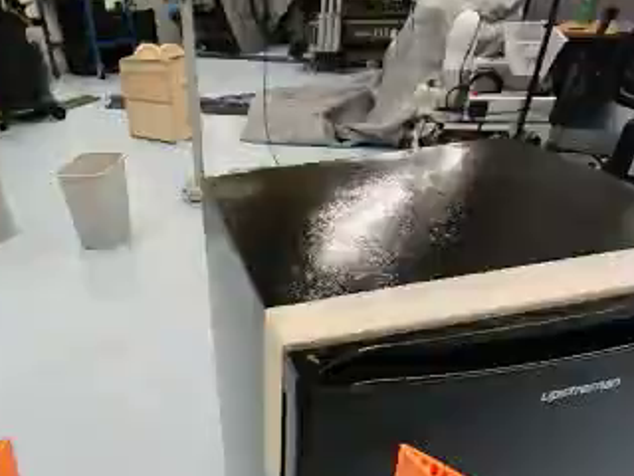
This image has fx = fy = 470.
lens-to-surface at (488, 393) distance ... 0.39 metres
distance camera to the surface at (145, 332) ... 1.68 metres
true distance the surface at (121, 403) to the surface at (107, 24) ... 6.87 metres
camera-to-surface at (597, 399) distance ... 0.44 metres
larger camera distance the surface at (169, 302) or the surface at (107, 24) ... the surface at (107, 24)
